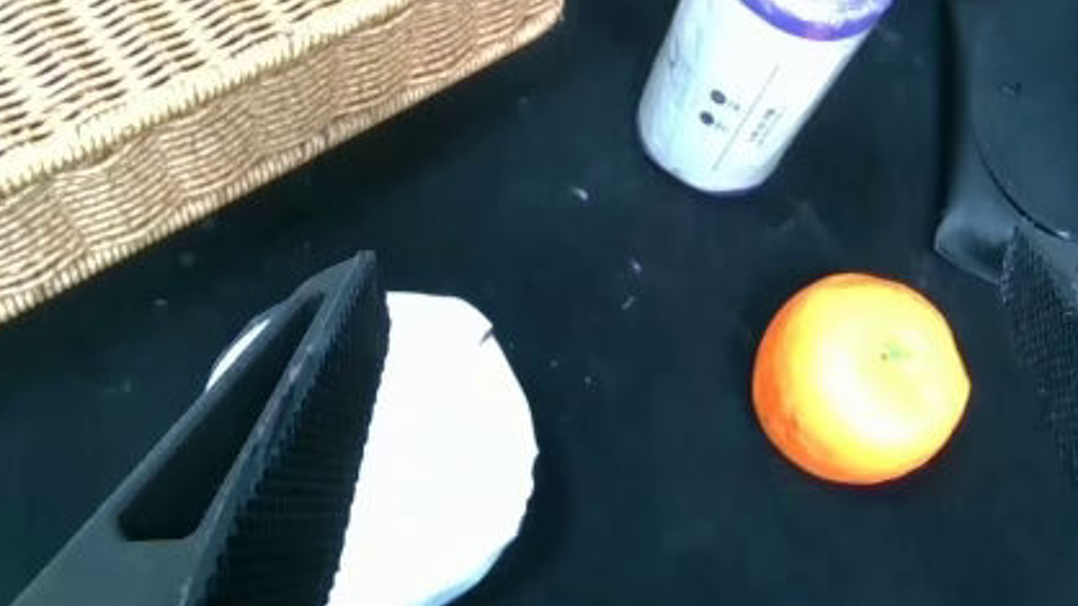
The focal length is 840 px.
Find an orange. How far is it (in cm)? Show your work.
Position in the image: (862, 377)
Endpoints: (760, 355), (965, 407)
Span in the image = √((965 - 760)² + (407 - 355)²) = 211 px
True span ≈ 7.2 cm
Distance from the camera = focal length × true span / span in the image = 840 × 7.2 / 211 = 28.7 cm
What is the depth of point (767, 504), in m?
0.303
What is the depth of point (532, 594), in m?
0.273
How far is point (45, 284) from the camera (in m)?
0.269
